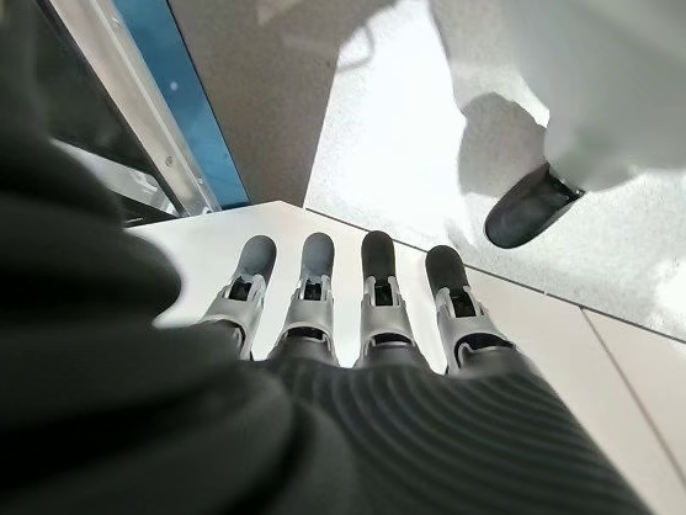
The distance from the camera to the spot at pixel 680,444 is 21.4 cm.
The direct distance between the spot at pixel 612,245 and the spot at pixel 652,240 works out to 3.9 cm.
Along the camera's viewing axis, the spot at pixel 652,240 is 45.0 cm out.
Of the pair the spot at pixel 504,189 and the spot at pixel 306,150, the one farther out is the spot at pixel 306,150.
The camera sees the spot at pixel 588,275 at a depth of 47.9 cm.
